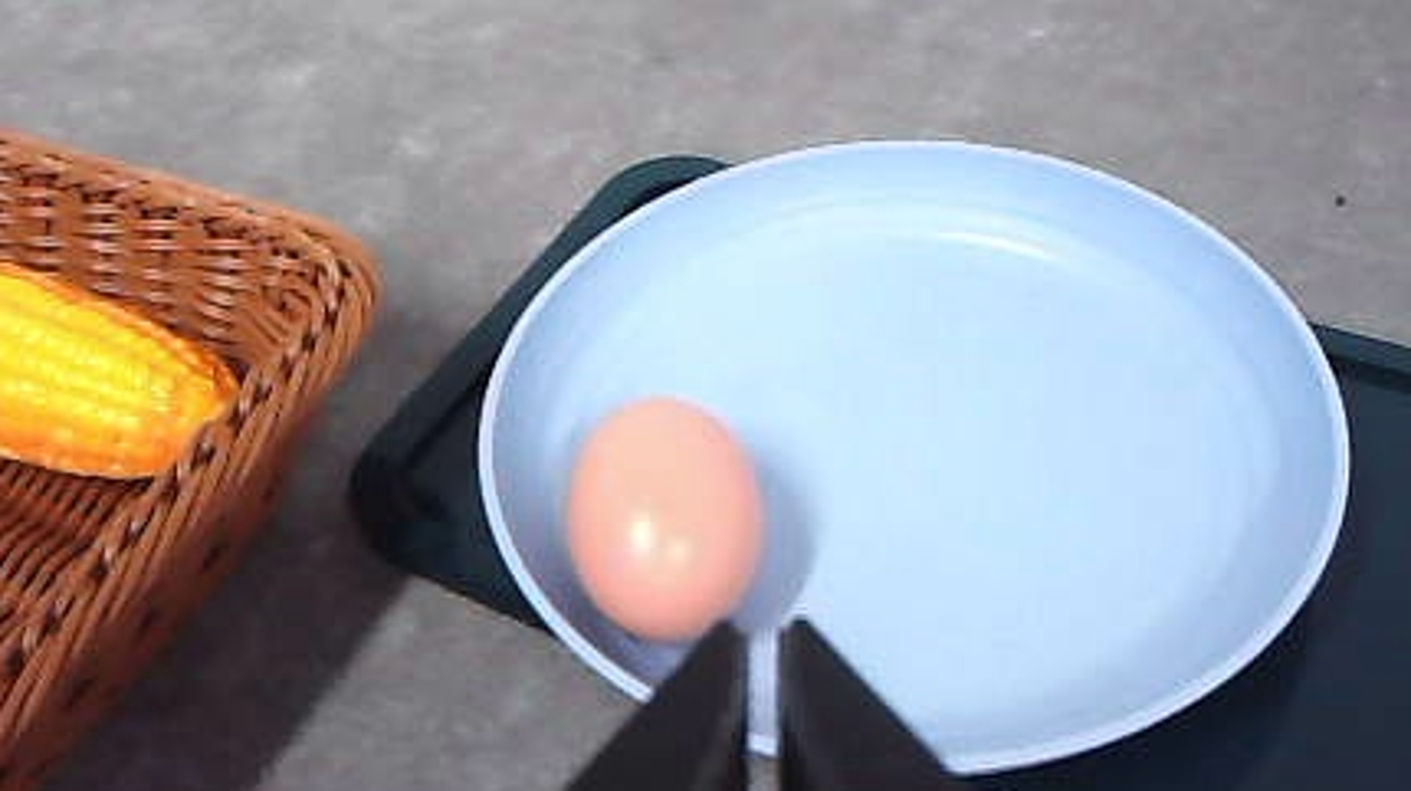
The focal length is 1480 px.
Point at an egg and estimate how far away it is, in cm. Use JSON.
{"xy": [667, 510], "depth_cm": 31.1}
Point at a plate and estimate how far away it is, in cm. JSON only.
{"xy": [1038, 425], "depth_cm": 36.9}
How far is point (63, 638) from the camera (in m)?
0.280
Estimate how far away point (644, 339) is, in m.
0.392
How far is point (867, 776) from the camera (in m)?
0.094
